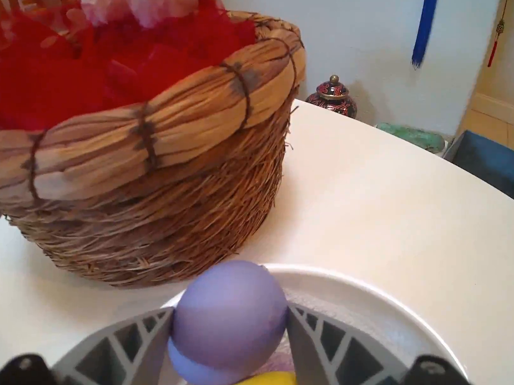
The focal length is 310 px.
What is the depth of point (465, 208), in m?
0.23
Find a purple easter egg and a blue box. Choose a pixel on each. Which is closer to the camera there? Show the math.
Purple easter egg: at (229, 321), depth: about 10.2 cm
Blue box: at (493, 162), depth: about 115.0 cm
Comparison: 10.2 < 115.0
Closer to the camera: purple easter egg
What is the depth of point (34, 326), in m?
0.18
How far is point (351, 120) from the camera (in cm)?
34.1
